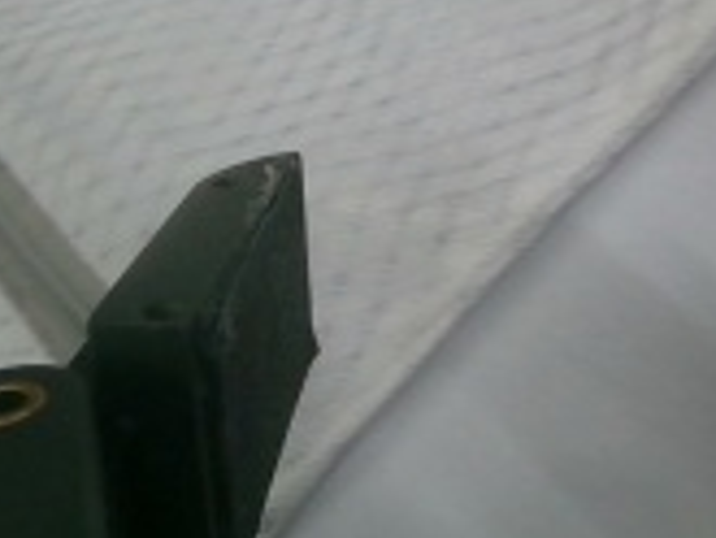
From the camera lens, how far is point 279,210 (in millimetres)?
92

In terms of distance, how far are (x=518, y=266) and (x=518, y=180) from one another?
14 millimetres

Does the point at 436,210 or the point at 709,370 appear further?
the point at 436,210

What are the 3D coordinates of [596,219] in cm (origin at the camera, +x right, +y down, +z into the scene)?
(3.5, -0.7, 13.3)

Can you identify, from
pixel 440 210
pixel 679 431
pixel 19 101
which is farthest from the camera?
pixel 19 101

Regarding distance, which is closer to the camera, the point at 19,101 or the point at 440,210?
the point at 440,210

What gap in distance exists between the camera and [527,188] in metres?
0.14

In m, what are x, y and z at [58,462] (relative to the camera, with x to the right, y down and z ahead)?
(-0.019, 0.012, 0.066)

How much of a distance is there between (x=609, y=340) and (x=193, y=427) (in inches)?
2.75

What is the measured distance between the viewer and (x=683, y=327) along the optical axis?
12.3cm

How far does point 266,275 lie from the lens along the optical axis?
0.285 ft

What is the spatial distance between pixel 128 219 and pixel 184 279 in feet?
0.27

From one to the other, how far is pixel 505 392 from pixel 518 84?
5.0 cm

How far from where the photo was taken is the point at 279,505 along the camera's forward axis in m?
0.13

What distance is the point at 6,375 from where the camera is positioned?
0.08 m

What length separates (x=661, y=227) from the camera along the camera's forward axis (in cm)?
13.0

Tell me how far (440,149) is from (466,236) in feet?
0.05

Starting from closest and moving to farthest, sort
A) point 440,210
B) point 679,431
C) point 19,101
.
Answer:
point 679,431
point 440,210
point 19,101

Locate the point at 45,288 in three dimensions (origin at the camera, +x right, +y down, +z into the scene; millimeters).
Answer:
(-47, 3, 153)

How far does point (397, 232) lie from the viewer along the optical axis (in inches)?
5.51

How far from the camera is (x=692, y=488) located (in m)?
0.11

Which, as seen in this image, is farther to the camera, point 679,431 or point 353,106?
point 353,106

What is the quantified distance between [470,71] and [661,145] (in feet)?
0.11
